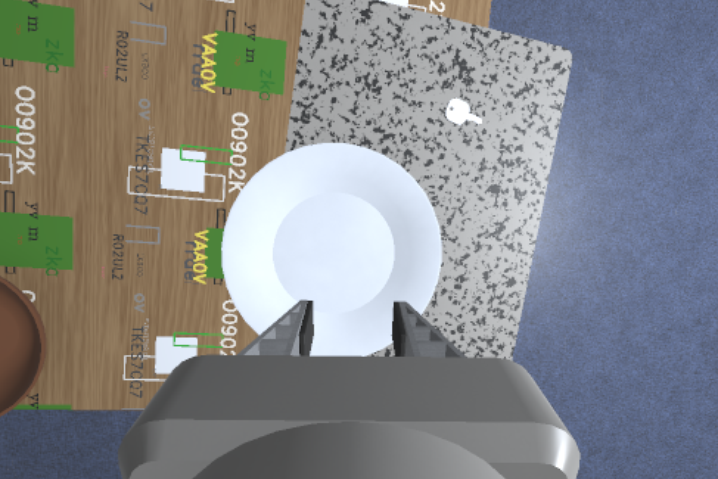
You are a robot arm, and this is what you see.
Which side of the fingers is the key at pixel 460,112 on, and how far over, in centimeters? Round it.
12 centimeters right, roughly.
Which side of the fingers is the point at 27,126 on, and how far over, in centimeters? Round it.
32 centimeters left, roughly.
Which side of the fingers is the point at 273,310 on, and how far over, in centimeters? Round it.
9 centimeters left, roughly.
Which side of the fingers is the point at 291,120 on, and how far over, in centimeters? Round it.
7 centimeters left, roughly.
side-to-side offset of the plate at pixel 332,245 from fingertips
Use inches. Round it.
1 inch left to line up with the plate at pixel 332,245.
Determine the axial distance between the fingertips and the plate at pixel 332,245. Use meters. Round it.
Looks like 0.26 meters.
